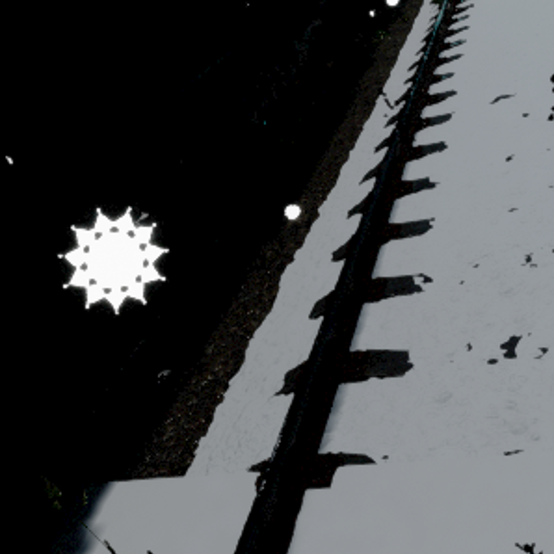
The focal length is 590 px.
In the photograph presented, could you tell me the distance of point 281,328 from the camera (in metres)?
4.64

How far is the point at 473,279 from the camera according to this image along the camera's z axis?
3.91 metres

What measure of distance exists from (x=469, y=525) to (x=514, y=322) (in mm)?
1249

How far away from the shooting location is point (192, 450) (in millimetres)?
4014

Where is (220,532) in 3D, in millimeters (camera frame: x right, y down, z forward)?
(-303, 1237, 3072)

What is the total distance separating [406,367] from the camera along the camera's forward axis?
3.51 m

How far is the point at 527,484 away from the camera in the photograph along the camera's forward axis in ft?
8.32

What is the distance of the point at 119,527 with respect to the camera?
3.47 m

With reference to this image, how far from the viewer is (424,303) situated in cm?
393

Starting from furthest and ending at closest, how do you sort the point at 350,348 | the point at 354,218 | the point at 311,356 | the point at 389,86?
the point at 389,86 → the point at 354,218 → the point at 350,348 → the point at 311,356

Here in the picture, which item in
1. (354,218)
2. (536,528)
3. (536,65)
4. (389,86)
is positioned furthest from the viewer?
(389,86)

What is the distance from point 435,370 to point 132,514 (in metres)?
1.89

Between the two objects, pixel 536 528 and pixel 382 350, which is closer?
pixel 536 528

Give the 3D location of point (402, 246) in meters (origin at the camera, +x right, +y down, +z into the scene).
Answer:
(0.90, -0.25, 4.63)

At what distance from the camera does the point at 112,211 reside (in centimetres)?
480

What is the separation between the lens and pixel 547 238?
387 centimetres

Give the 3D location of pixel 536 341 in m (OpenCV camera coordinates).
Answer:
(1.25, 0.29, 3.23)

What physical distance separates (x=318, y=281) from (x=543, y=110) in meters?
2.51

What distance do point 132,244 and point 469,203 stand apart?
4.01m

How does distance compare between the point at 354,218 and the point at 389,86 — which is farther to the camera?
the point at 389,86

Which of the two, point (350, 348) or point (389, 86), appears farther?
point (389, 86)

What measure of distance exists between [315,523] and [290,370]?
1.26 meters

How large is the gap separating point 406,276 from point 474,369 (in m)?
1.09
